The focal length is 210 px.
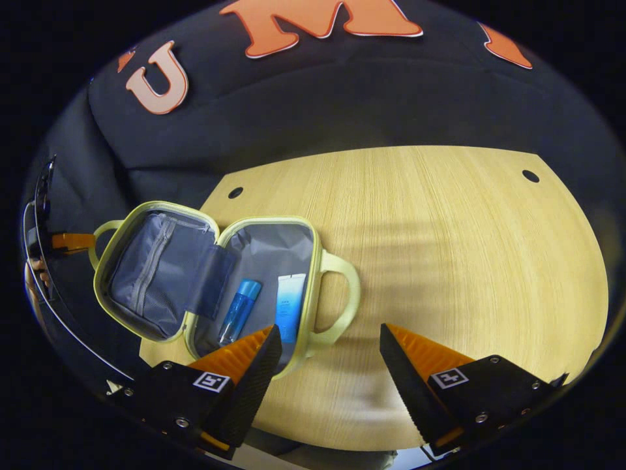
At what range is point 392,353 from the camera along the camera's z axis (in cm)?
10.5

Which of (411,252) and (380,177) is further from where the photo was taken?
(380,177)

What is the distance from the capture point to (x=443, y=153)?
1.456 ft

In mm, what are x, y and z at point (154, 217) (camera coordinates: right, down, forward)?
(-406, -53, 419)

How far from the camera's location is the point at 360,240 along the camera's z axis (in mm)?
370

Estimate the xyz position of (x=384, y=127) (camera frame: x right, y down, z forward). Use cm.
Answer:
(17.4, -30.7, 43.8)

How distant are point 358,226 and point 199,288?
1.036 feet

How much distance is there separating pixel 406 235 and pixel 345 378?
0.926 ft

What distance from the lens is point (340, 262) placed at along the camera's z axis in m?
0.299

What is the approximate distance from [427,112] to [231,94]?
47.6 cm

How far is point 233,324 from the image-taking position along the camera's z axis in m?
0.302

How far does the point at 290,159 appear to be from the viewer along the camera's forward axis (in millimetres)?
625

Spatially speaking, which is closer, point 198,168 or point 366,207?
point 366,207

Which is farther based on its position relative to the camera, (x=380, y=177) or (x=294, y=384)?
(x=380, y=177)

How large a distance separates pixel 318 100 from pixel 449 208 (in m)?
0.395

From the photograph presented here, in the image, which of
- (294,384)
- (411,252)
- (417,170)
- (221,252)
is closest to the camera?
(294,384)

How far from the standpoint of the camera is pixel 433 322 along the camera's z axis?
23.7 centimetres

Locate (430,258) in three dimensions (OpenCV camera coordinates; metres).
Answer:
(0.190, 0.042, 0.301)

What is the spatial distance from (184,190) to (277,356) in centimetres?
83.7

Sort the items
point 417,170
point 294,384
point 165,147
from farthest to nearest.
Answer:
point 165,147 → point 417,170 → point 294,384

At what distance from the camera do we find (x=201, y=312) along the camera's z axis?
0.952 ft

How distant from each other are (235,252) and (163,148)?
0.504 metres

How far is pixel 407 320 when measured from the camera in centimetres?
25.5
